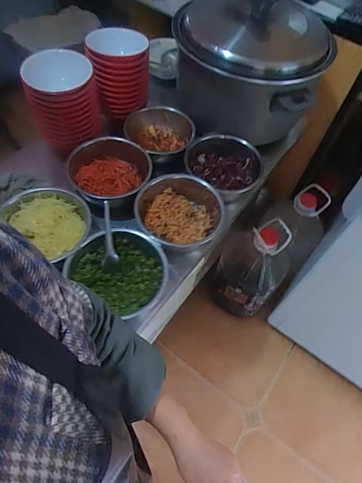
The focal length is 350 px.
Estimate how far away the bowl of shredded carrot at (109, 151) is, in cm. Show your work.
Endpoints: (66, 167), (152, 167)
True span ≈ 22.2 cm
Apparent span = 152 - 66 = 86 px
Distance from the camera = focal length · true span / apparent span = 350 · 22.2 / 86 = 90.3 cm
